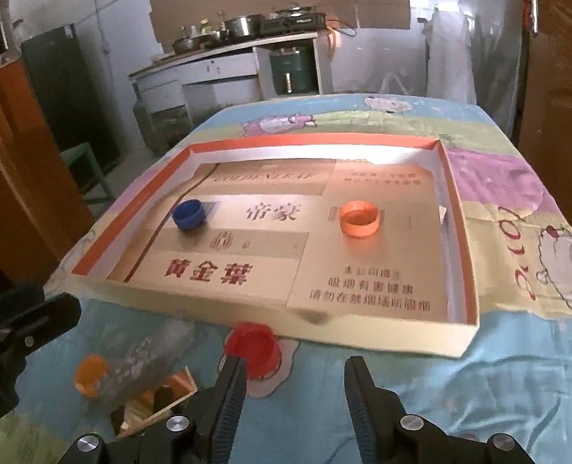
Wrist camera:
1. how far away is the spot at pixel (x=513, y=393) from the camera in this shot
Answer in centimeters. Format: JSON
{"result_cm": 11.9}
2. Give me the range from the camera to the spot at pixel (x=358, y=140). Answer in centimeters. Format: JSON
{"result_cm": 31.5}
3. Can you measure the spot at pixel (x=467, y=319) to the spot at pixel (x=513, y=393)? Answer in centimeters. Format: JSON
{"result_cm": 5.3}
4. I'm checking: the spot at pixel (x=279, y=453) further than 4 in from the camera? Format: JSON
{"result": true}
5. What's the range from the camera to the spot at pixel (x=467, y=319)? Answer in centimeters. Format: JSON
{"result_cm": 14.1}
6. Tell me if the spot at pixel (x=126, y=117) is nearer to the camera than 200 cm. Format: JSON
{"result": false}
